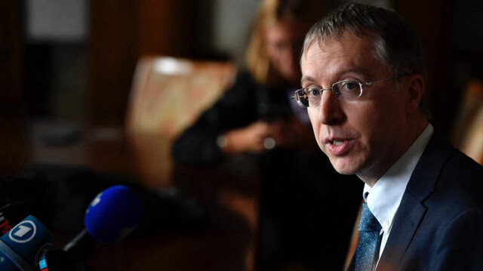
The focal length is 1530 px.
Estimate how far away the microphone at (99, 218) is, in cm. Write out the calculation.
Edges: (129, 187), (74, 259)
Real span across the line of sight: about 12.6 cm
Apparent span = sqrt((129 - 74)^2 + (259 - 187)^2) = 91 px
Depth = focal length * real span / apparent span = 1530 * 12.6 / 91 = 211.8 cm
